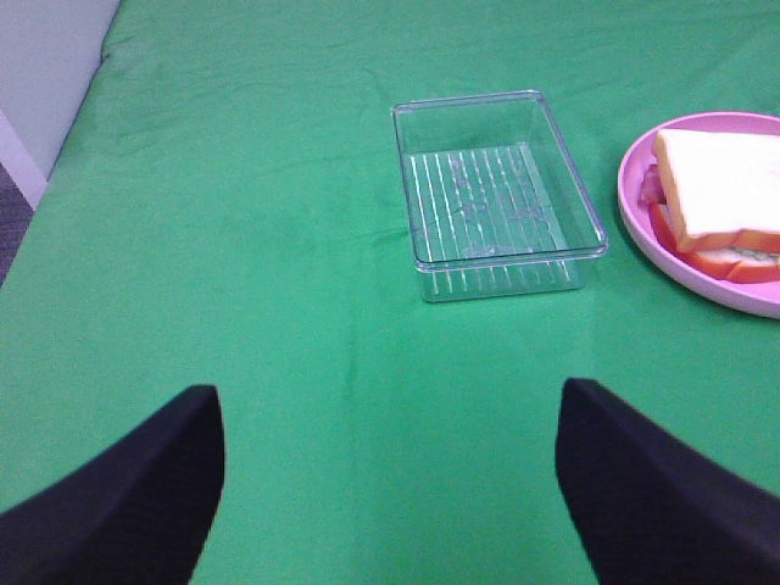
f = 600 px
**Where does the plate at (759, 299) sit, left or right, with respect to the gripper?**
Right.

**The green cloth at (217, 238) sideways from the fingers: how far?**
Left 134 millimetres.

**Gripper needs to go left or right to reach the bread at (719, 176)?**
Right.

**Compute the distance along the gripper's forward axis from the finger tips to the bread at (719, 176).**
336 millimetres.

